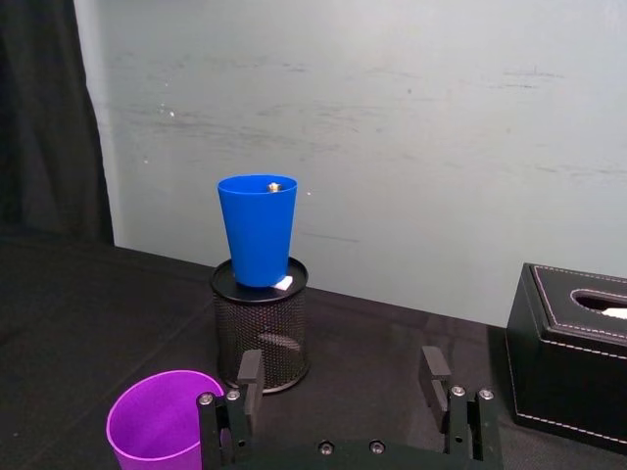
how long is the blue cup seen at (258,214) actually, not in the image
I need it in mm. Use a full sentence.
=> The physical length of the blue cup seen at (258,214) comes to roughly 95 mm.
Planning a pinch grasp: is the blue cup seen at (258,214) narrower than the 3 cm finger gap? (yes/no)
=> no
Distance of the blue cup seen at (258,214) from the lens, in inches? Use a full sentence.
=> The estimated depth of the blue cup seen at (258,214) from the camera is 11.0 in.
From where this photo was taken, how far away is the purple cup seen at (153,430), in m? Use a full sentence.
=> The distance from the camera to the purple cup seen at (153,430) is 0.246 m.
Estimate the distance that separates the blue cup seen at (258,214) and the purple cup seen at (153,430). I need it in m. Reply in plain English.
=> Straight-line distance, the blue cup seen at (258,214) to the purple cup seen at (153,430): 0.158 m.
